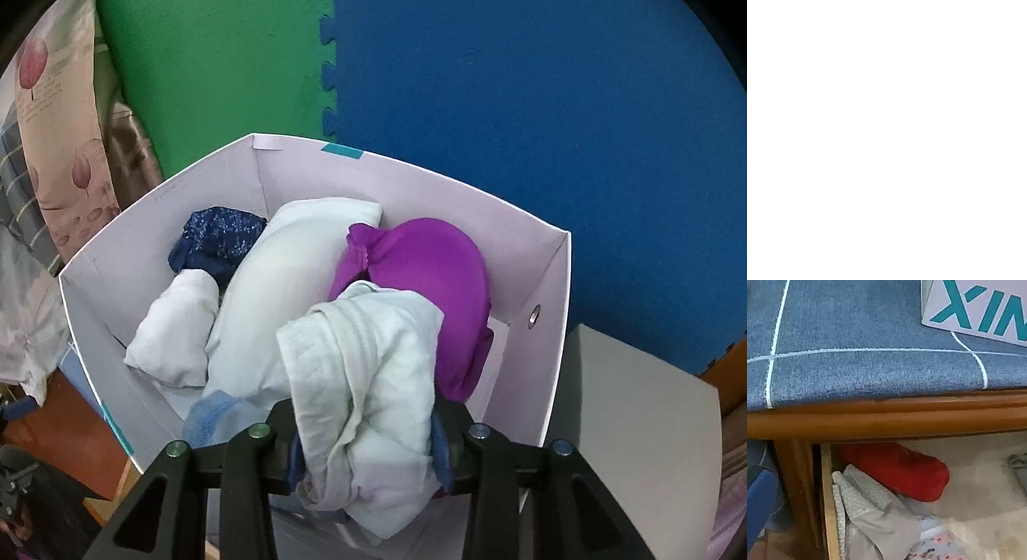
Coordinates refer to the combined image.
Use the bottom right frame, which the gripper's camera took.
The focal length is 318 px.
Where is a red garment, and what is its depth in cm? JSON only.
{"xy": [897, 472], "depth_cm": 34.1}
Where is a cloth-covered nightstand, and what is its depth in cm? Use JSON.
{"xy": [961, 405], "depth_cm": 19.8}
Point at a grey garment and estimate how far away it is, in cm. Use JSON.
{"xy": [877, 529], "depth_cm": 27.4}
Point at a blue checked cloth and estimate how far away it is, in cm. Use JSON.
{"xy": [837, 331], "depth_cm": 20.6}
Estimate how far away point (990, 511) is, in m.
0.374
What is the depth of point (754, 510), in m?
0.085
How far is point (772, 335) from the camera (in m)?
0.190
